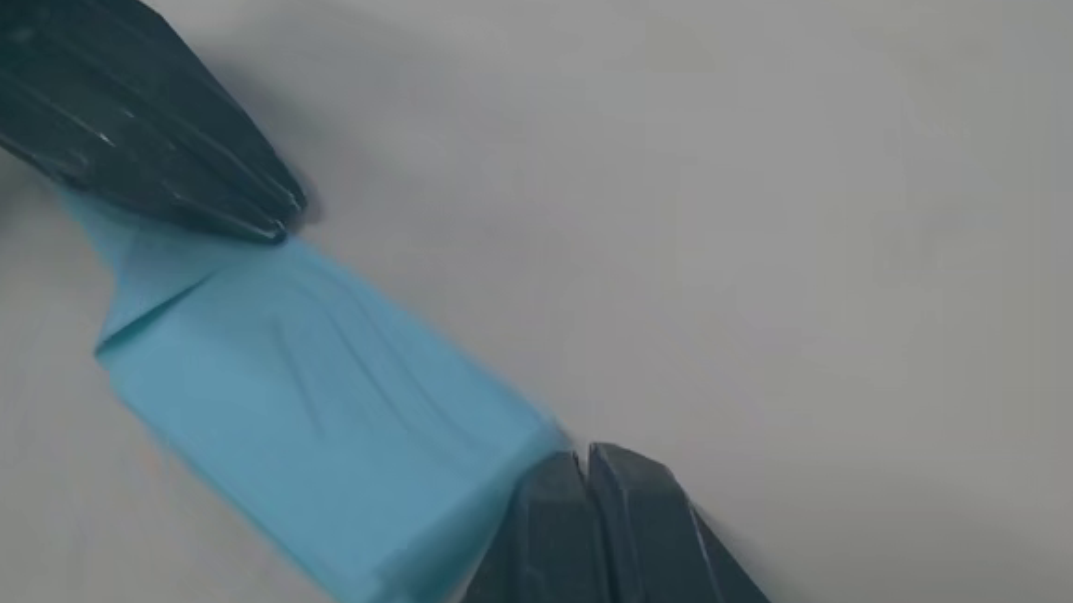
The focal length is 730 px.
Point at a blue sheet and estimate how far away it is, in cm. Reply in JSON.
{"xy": [363, 442], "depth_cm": 10.4}
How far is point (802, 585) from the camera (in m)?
0.088
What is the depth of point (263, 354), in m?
0.116
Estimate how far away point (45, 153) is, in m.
0.114
